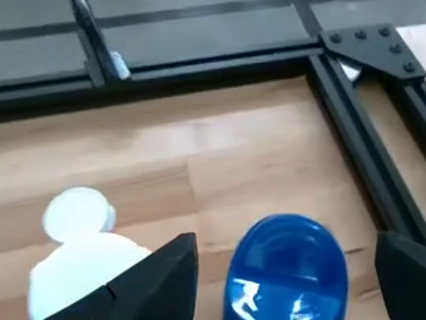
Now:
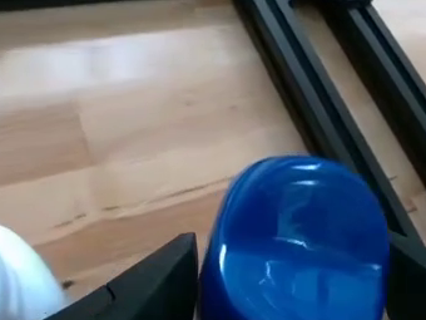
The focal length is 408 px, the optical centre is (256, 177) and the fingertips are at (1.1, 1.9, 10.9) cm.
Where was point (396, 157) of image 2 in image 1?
out of view
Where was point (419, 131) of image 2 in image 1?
out of view
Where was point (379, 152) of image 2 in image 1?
[425, 207]
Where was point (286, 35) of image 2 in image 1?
[347, 110]
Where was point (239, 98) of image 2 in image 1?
[309, 162]
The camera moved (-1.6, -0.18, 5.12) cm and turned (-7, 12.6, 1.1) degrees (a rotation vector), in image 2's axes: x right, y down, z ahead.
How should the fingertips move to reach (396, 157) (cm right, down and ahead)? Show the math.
Match in image 1: out of view, so can't triangulate
Depth ≈ 21.0 cm
Right of the camera = (x - centre x) × depth / focal length = (396 - 256) × 21.0 / 408 = 7.2 cm
Down from the camera = (y - centre y) × depth / focal length = (157 - 177) × 21.0 / 408 = -1.0 cm
Offset = (right, down, depth) - fingertips = (7.2, -1.0, 21.0) - (1.1, 1.9, 10.9) = (6.1, -2.9, 10.1) cm
Between the fingers? no
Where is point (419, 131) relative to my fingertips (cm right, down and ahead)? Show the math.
Match in image 1: out of view, so can't triangulate
Depth ≈ 21.0 cm
Right of the camera = (x - centre x) × depth / focal length = (419 - 256) × 21.0 / 408 = 8.4 cm
Down from the camera = (y - centre y) × depth / focal length = (131 - 177) × 21.0 / 408 = -2.4 cm
Offset = (right, down, depth) - fingertips = (8.4, -2.4, 21.0) - (1.1, 1.9, 10.9) = (7.3, -4.3, 10.1) cm
Between the fingers? no
